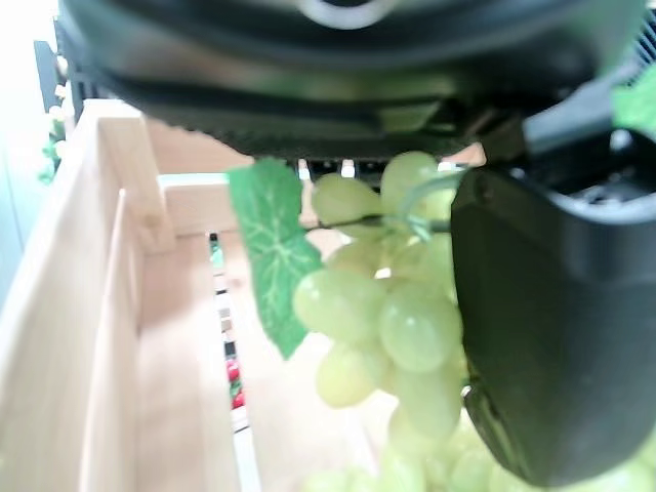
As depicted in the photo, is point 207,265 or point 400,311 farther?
point 207,265

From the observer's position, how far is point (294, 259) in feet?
0.32

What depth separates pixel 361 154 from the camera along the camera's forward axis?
7.4 cm

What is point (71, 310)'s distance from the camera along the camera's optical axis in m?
0.13

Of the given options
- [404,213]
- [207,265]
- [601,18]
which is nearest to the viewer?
[601,18]

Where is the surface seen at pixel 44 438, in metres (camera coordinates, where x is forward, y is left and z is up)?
(0.096, 0.093, -0.056)

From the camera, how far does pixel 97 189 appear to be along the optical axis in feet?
0.61

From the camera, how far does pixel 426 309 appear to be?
0.08 meters

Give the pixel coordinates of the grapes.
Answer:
(390,327)

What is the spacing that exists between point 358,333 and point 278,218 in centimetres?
4.2

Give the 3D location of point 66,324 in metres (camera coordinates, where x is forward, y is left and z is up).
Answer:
(0.124, 0.110, -0.027)

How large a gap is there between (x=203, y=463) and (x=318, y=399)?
74 mm

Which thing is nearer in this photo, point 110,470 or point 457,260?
point 457,260

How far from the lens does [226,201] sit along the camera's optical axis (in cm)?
29.9

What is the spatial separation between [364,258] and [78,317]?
130 mm

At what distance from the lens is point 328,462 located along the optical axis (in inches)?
7.31

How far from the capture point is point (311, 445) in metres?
0.19

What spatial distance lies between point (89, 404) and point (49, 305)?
0.05 m
